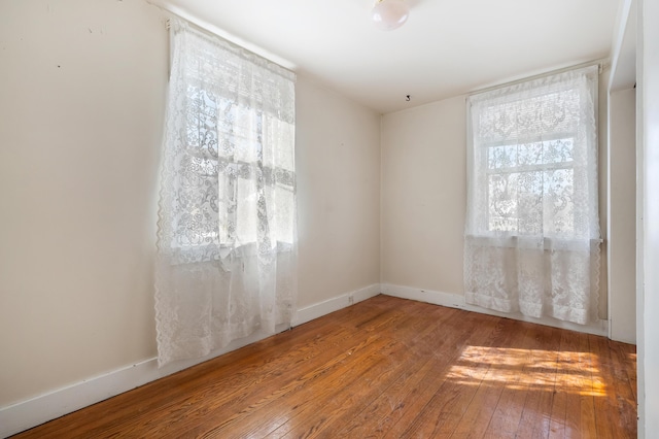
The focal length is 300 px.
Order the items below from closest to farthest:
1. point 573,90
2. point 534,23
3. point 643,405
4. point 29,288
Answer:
point 643,405, point 29,288, point 534,23, point 573,90

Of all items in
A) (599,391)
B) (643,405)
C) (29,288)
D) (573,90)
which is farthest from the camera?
(573,90)

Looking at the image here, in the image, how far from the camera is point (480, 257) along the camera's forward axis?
3.26 meters

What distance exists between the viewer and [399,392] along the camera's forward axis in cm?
182

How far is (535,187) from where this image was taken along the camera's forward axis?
2.86 meters

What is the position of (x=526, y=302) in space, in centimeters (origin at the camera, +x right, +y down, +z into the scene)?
(196, 82, 295)

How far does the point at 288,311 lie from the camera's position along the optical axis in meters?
2.71

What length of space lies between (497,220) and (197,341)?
3.00 m

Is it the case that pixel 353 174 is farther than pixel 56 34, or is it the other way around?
pixel 353 174

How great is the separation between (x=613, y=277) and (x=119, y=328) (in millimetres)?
3765

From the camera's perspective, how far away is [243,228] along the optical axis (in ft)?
7.74

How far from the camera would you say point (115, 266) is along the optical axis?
180cm

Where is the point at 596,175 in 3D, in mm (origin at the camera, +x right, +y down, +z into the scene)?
(2384, -390, 2646)

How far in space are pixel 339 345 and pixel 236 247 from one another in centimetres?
117

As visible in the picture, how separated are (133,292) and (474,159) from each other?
334 cm

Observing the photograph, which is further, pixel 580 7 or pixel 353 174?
pixel 353 174

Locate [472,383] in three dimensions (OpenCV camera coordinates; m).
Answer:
(0.92, 1.06, 1.92)

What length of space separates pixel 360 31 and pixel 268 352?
2.59 metres

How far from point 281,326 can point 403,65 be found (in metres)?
2.67

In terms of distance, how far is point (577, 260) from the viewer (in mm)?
2701

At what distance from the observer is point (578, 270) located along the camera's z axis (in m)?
2.69

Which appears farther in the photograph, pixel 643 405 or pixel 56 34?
pixel 56 34

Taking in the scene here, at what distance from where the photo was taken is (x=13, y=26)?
1487 millimetres
